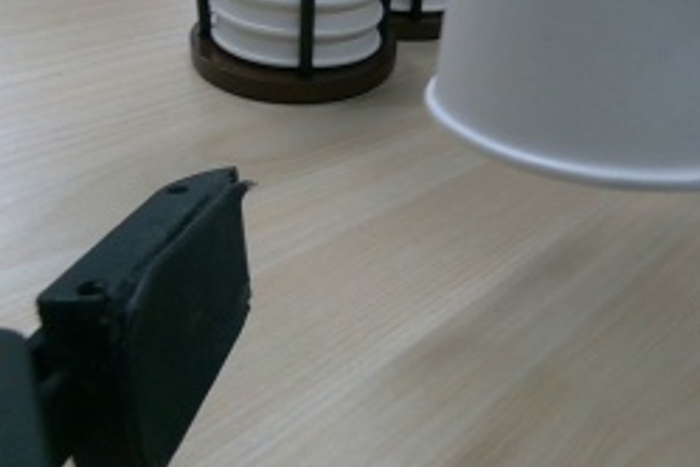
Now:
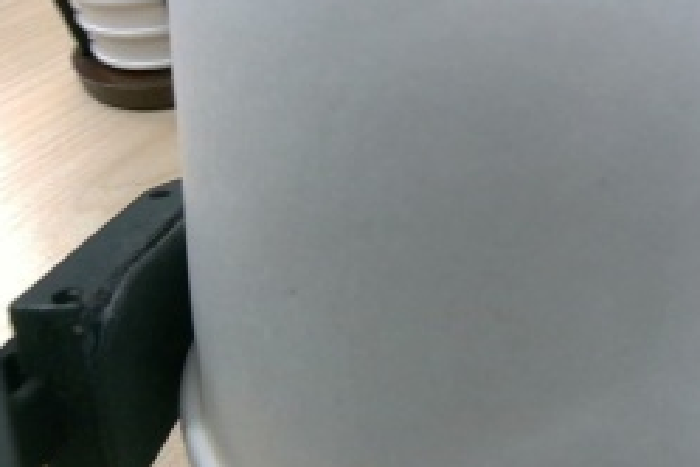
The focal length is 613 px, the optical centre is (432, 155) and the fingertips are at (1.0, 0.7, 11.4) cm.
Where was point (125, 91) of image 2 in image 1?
[236, 76]
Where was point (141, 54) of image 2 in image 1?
[265, 50]
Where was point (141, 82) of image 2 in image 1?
[255, 74]
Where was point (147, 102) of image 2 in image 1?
[255, 92]
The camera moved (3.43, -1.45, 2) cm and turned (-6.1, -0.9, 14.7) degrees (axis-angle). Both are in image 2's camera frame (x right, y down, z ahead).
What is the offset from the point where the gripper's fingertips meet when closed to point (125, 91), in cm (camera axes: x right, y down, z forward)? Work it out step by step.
Same point in image 1: (236, 76)
Lens distortion: small
Corrected for the turn = (236, 76) rotated by (6.1, 0.9, -14.7) degrees = (221, 62)
Parallax in x = 221 − 125 = 96 px
Pixels from centre = 221 − 432 = -211 px
Depth = (focal length × move right − pixels from centre × move ahead) / parallax = (613 × 3.43 − (-211) × 2) / 96 = (2102.59 − (-422)) / 96 = 2524.59 / 96 = 26.3 cm
Right of the camera ≈ -13.4 cm
Down from the camera ≈ -2.8 cm
From the fingertips = (right, down, depth) − fingertips = (-13.4, -2.8, 26.3) − (1.0, 0.7, 11.4) = (-14.4, -3.5, 14.9) cm
Would closing now pinch that exact spot? no
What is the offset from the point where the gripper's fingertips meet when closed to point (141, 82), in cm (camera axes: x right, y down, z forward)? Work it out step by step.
Same point in image 1: (255, 74)
Lens distortion: small
Corrected for the turn = (255, 74) rotated by (6.1, 0.9, -14.7) degrees = (239, 55)
Parallax in x = 239 − 141 = 98 px
Pixels from centre = 239 − 432 = -193 px
Depth = (focal length × move right − pixels from centre × move ahead) / parallax = (613 × 3.43 − (-193) × 2) / 98 = (2102.59 − (-386)) / 98 = 2488.59 / 98 = 25.4 cm
Right of the camera = (x − centre x) × depth / focal length = (141 − 432) × 25.4 / 613 = -12.1 cm
Down from the camera = (y − centre y) × depth / focal length = (82 − 155) × 25.4 / 613 = -3.0 cm
From the fingertips = (right, down, depth) − fingertips = (-12.1, -3.0, 25.4) − (1.0, 0.7, 11.4) = (-13.1, -3.7, 14.0) cm
Would closing now pinch that exact spot? no
